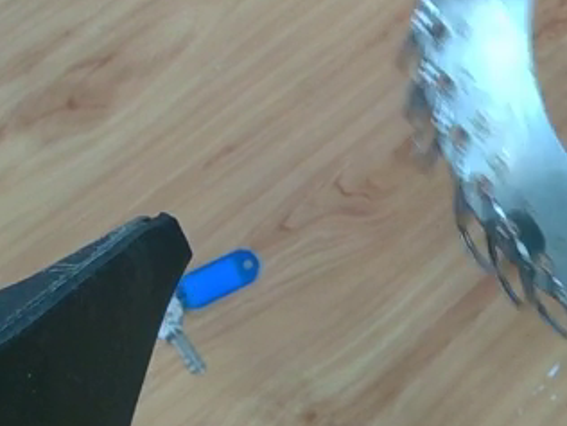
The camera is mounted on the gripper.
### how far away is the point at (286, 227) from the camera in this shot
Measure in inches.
approx. 18.1 in

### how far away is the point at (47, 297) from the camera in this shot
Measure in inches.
approx. 4.2 in

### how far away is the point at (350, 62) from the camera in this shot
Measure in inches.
approx. 19.8 in

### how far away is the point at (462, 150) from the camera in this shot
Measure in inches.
approx. 6.2 in

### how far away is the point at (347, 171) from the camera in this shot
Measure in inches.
approx. 18.3 in

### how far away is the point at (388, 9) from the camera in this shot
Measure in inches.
approx. 20.3 in

